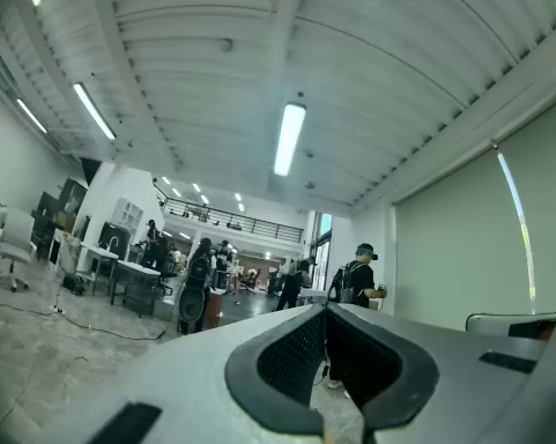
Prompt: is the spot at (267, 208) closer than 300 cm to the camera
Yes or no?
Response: No

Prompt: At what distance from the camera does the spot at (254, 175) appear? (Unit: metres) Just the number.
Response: 3.244

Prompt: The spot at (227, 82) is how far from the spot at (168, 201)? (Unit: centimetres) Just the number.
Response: 497.8

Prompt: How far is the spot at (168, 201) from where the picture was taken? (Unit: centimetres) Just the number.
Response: 547.6

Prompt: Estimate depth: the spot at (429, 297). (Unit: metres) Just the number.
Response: 1.463

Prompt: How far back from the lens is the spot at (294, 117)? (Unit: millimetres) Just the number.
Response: 1460

